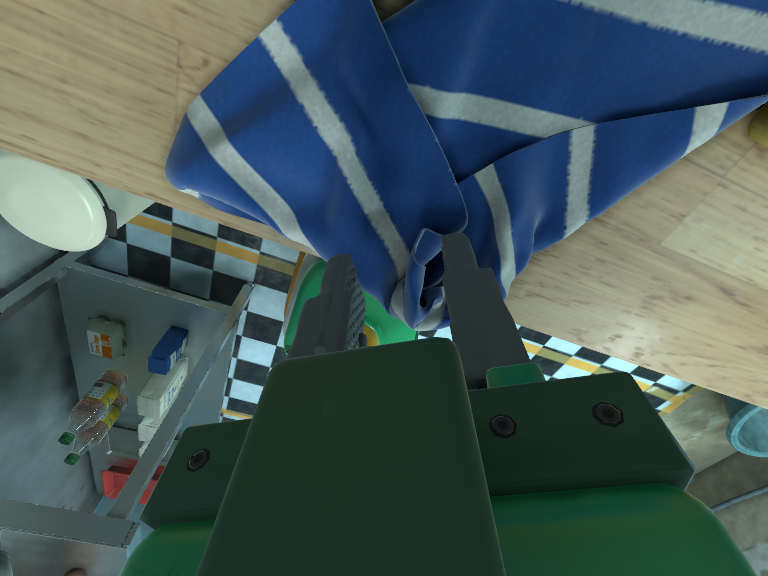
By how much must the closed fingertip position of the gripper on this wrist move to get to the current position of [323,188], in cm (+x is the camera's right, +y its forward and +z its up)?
(-3.8, 2.3, 4.3)

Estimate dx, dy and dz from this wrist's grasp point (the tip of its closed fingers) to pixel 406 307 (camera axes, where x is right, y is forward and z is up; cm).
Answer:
(0.4, 1.8, -1.7)

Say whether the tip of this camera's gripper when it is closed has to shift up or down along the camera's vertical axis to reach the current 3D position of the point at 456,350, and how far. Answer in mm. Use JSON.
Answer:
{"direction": "down", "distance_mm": 17}

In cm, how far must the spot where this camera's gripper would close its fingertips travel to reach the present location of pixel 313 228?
6.0

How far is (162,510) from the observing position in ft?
0.22

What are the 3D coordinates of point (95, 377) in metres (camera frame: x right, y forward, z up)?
(-1.134, 1.404, -0.352)

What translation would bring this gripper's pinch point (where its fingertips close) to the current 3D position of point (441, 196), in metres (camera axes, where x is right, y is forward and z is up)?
(0.022, 0.025, 0.039)

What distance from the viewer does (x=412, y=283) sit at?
0.17 meters

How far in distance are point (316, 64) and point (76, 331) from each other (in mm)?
1545

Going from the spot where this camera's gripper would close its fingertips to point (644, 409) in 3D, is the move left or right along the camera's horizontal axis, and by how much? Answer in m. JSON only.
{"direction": "right", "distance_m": 0.037}

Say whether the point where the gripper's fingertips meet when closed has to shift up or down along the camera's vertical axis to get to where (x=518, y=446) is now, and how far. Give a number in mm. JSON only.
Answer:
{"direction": "down", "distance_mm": 35}

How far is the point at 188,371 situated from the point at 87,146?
1382mm

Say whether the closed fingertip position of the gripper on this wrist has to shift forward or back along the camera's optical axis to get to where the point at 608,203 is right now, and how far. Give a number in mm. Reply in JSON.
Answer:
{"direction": "forward", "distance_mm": 23}

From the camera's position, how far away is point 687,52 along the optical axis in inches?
5.98

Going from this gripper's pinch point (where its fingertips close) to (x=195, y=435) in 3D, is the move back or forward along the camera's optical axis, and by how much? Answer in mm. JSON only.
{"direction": "back", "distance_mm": 79}

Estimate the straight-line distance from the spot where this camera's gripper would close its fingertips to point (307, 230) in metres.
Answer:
0.06

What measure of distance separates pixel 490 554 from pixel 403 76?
6.39 inches

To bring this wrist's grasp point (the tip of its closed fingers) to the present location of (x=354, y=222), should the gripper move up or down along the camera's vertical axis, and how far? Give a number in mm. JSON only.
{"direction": "up", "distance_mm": 26}

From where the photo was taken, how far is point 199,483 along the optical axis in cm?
6.9

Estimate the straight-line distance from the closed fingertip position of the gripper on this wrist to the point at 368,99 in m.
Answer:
0.08
